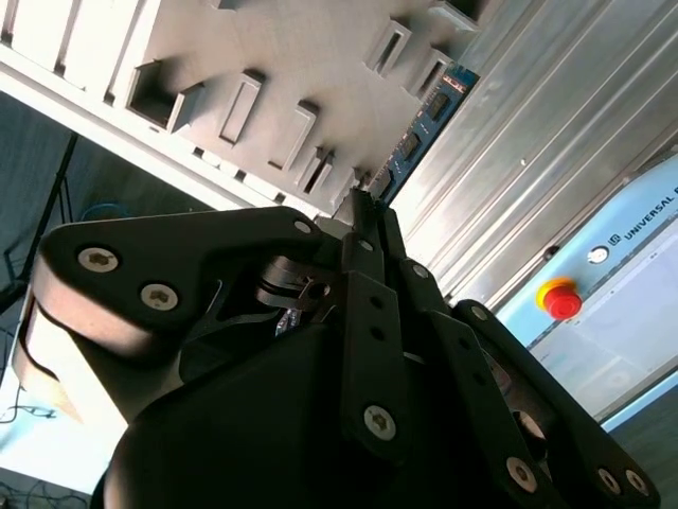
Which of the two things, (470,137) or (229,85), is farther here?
(470,137)

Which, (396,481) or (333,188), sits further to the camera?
(333,188)

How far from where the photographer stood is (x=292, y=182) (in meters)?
0.364

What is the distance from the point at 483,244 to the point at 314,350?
346 millimetres

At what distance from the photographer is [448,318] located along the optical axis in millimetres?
105

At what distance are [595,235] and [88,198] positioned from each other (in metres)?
1.360

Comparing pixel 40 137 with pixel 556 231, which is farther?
pixel 40 137

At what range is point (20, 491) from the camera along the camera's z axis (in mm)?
2006

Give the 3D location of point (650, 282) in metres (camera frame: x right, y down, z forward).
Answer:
(0.286, 0.029, 0.378)

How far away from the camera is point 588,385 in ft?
1.452

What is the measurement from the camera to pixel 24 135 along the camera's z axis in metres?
1.190

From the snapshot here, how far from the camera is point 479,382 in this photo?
8.8 cm

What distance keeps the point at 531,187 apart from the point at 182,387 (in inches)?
14.45

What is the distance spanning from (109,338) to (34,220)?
1.571 meters

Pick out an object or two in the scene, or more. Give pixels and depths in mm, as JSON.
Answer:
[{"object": "table", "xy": [550, 139], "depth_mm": 347}, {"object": "pendant", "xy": [613, 266], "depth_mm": 362}, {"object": "tray", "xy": [265, 53], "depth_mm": 311}]

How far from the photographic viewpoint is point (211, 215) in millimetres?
102

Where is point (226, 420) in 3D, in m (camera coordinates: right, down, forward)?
(-0.017, 0.025, 0.062)

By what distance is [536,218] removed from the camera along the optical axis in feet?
1.256
